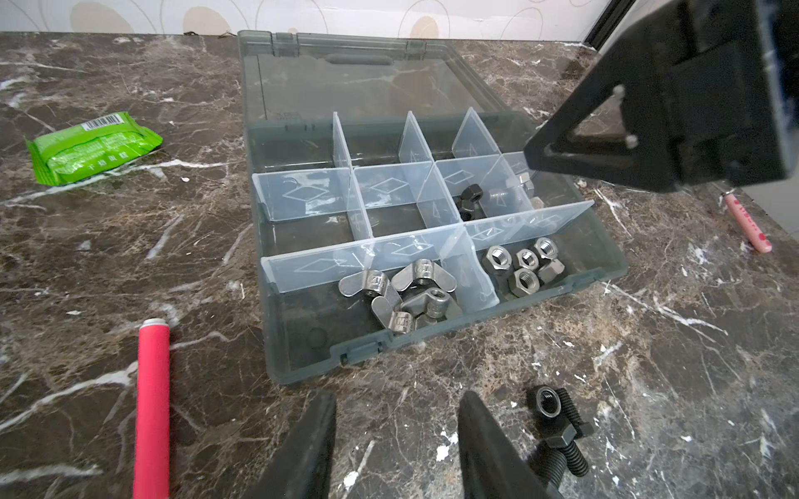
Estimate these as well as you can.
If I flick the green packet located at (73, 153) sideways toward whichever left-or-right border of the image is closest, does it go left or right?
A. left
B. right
A
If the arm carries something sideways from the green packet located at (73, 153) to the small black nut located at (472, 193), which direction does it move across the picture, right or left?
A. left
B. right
B
